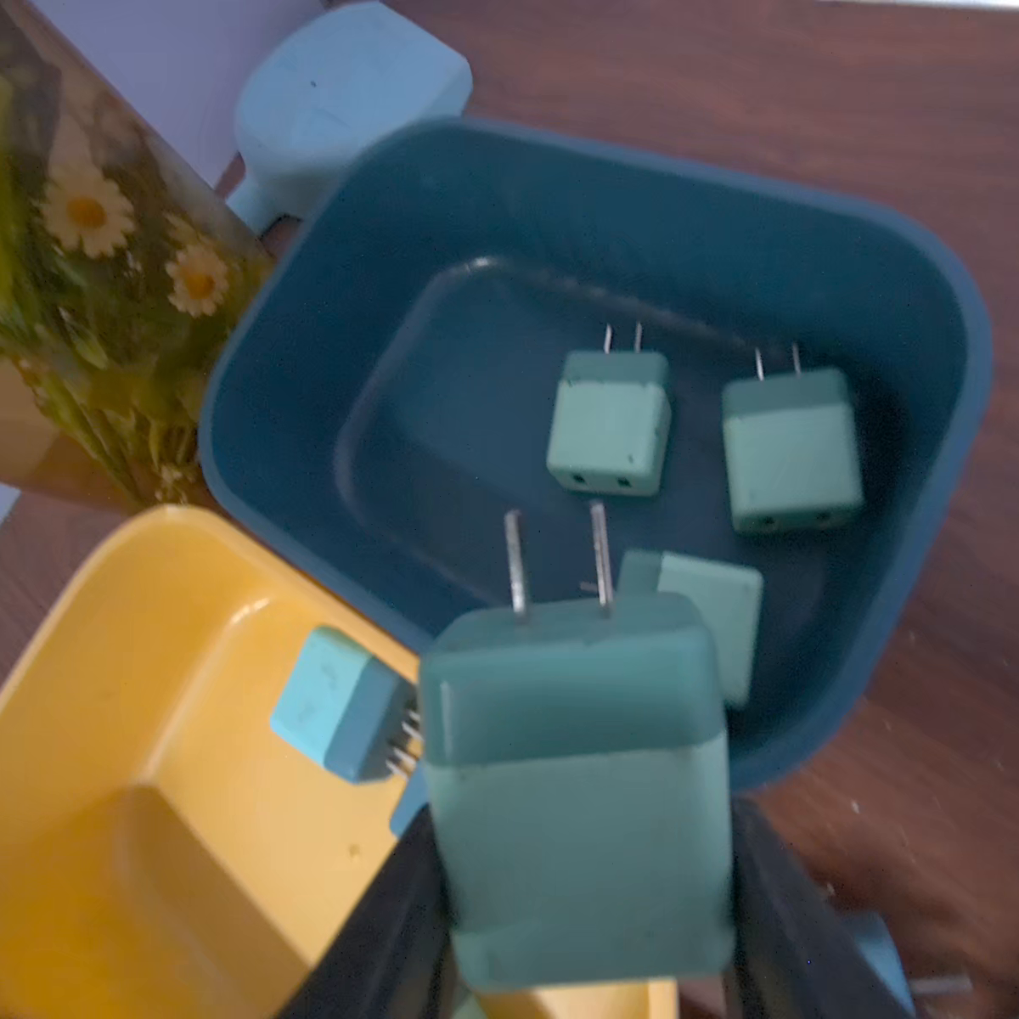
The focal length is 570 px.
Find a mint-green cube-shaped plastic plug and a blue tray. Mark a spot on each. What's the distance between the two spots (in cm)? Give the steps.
Mint-green cube-shaped plastic plug: pixel (788, 415), depth ≈ 20.4 cm
Blue tray: pixel (493, 239), depth ≈ 26.2 cm
Difference across the image ≈ 14.1 cm
Depth difference = 26.2 − 20.4 = 5.8 cm
Total distance = √(difference across the image² + depth difference²) = √(14.1² + 5.8²) = 15.2 cm
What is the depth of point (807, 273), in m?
0.196
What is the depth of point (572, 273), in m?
0.255
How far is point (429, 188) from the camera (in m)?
0.246
